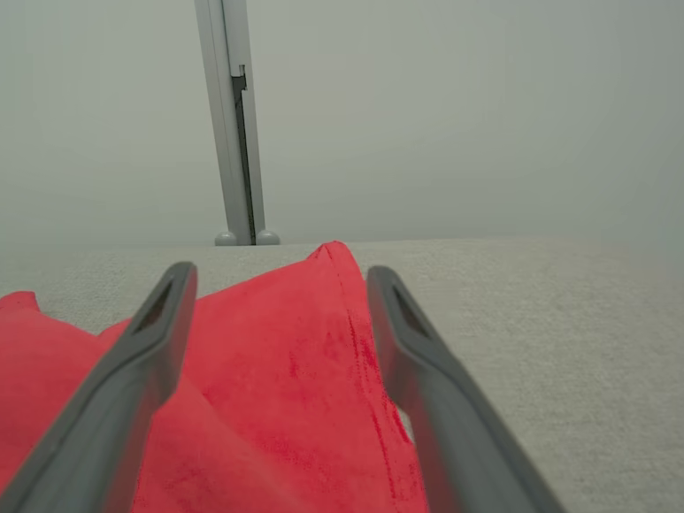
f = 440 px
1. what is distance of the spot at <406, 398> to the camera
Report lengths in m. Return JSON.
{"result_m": 0.086}
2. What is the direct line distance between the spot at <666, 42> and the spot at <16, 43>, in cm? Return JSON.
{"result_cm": 88.6}
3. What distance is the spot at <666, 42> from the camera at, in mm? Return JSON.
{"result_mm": 605}
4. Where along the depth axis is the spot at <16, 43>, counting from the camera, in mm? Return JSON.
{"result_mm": 545}
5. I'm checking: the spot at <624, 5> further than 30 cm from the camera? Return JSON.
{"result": true}
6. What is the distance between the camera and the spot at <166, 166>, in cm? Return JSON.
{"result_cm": 64.7}
